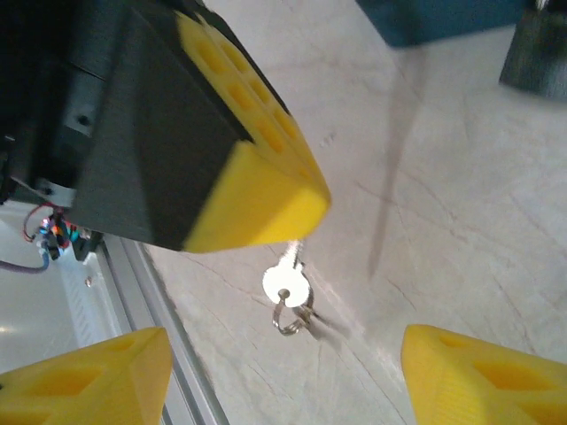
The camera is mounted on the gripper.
1. Of the padlock at pixel (536, 53) and the key at pixel (285, 282), which do my fingertips lie closer to?
The key
